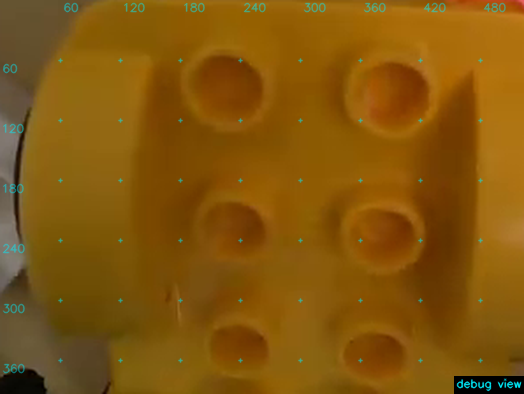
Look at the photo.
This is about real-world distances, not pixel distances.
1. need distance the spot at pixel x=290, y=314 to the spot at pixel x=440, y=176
~1.0 inches.
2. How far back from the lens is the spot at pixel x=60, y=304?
~2.9 inches.
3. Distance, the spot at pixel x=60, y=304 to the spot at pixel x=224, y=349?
~0.8 inches.
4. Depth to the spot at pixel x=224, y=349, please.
~3.3 inches.
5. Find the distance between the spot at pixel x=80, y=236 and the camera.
~2.7 inches.
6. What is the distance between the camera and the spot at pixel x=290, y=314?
~3.2 inches.
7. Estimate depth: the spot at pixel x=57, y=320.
~3.0 inches.
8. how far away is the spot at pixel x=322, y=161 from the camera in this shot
~2.8 inches.
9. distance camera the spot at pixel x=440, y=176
~2.8 inches.
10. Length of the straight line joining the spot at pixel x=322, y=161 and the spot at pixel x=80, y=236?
~1.0 inches.
